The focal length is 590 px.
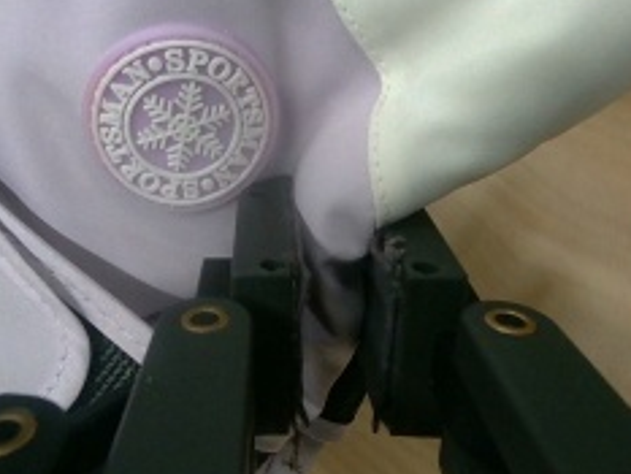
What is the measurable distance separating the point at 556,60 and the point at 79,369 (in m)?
0.086

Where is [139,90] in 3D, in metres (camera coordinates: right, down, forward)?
(-0.027, -0.023, 0.088)

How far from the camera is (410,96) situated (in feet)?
0.291

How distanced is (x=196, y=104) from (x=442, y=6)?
1.55 inches

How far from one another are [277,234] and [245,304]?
0.045ft

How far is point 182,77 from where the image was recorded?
0.288 ft

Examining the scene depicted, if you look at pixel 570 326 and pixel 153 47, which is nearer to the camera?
pixel 153 47

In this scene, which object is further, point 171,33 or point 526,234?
point 526,234

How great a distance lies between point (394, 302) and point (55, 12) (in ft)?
0.217

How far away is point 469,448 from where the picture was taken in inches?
2.98

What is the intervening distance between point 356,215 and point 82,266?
54 millimetres

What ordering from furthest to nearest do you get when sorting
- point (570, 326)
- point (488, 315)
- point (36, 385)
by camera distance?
point (570, 326)
point (36, 385)
point (488, 315)

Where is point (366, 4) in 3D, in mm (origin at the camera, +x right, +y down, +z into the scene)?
(7, -34, 85)

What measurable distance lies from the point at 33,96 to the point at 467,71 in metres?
0.068

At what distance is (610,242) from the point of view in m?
0.237

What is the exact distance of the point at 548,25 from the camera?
0.258 feet

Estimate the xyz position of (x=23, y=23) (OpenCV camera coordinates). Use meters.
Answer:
(-0.046, -0.033, 0.086)

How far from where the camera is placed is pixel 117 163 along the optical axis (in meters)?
0.095

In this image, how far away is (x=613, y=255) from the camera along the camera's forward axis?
9.24 inches

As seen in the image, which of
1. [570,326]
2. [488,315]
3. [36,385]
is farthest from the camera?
[570,326]

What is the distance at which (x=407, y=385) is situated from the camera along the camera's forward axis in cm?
8.5

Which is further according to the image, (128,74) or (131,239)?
(131,239)

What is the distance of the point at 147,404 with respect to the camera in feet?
0.186
